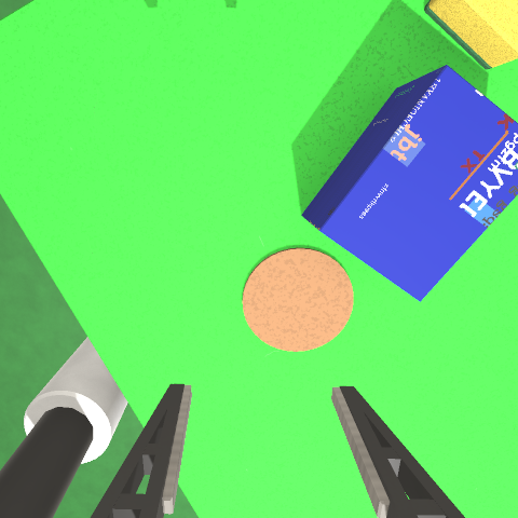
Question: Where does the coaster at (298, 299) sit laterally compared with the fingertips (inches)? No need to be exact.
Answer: Should be 2 in to the right.

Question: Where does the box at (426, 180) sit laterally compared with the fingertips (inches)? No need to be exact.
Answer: Should be 5 in to the right.

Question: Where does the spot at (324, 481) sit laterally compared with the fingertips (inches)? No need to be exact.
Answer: Should be 4 in to the right.

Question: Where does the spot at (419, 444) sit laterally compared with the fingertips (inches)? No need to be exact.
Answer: Should be 7 in to the right.

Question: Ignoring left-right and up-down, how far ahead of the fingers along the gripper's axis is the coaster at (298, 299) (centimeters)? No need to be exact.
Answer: About 21 cm along the axis.

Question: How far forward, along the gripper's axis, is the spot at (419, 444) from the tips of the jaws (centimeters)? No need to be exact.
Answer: 20 cm forward.

